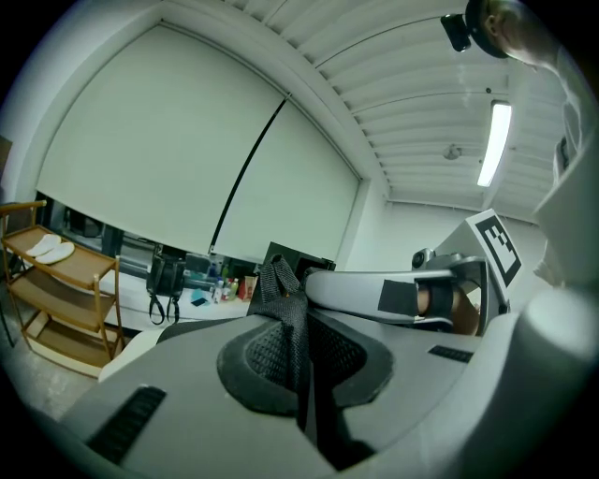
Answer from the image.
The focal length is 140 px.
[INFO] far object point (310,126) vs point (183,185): point (310,126)
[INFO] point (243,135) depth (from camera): 0.96 metres
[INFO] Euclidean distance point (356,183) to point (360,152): 0.56 metres
